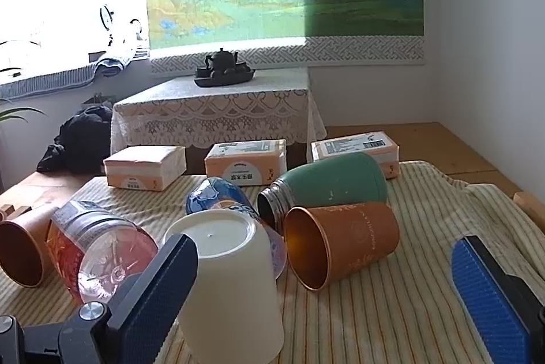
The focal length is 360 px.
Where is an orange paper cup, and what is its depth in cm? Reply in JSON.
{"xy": [329, 241], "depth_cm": 25.8}
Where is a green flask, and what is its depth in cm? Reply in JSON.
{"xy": [345, 178], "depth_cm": 34.9}
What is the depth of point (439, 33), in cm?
177.5
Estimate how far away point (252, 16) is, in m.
1.709
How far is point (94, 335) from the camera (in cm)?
5.8
